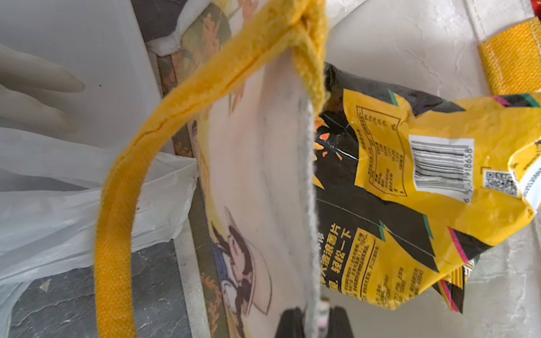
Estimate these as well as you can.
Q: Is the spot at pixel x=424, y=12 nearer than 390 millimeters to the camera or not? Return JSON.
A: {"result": true}
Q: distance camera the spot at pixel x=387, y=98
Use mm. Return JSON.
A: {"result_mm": 151}
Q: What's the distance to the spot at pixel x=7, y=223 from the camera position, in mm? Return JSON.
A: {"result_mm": 199}
